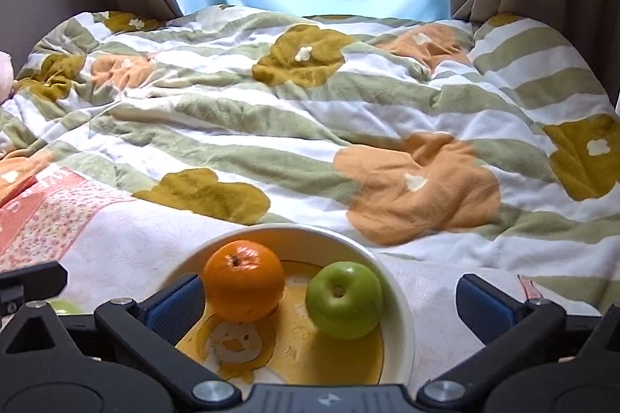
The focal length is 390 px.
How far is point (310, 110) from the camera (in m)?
0.798
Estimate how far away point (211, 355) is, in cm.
26.6
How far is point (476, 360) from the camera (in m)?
0.066
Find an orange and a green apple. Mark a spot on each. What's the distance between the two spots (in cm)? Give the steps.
Orange: at (243, 277), depth ≈ 26.0 cm
Green apple: at (343, 301), depth ≈ 24.2 cm
Gap across the image ≈ 6.8 cm
Depth gap = 26.0 - 24.2 = 1.8 cm
Straight-line distance = sqrt(gap across the image^2 + depth gap^2) = sqrt(6.8^2 + 1.8^2) = 7.0 cm
